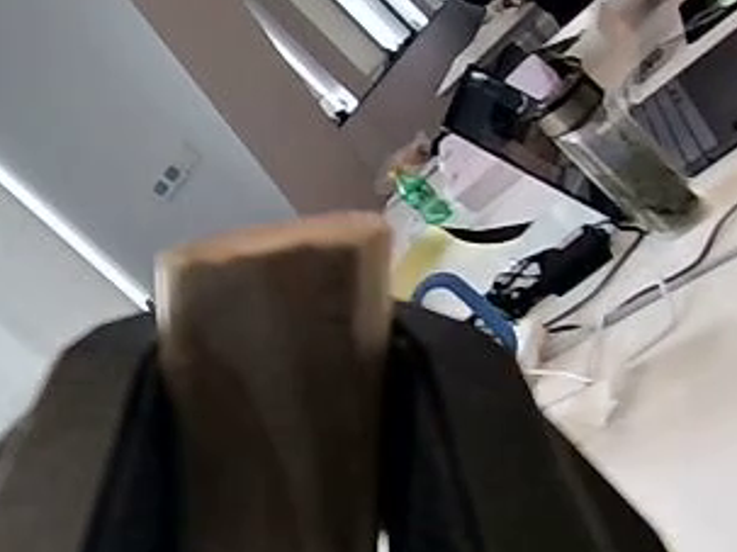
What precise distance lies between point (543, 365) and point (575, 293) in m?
0.113

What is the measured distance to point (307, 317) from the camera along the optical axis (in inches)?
3.00

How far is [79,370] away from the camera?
0.241 feet

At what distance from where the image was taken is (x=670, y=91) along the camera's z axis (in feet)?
3.585

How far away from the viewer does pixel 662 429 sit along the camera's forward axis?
1.848 ft

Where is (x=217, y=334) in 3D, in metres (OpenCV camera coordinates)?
(-0.016, 0.006, 0.075)

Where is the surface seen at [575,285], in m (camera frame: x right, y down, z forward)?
(0.224, 0.012, 0.856)

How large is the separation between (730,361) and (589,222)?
419mm

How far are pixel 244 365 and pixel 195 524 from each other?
1.9 cm

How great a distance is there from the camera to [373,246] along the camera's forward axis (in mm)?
77

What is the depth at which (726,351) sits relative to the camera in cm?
58.4

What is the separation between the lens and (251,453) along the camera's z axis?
0.078 meters

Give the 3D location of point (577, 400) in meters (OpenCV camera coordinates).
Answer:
(0.177, 0.108, 0.667)

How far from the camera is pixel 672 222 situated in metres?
0.770

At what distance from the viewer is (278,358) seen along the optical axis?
7.7 centimetres

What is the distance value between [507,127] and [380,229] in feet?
2.752
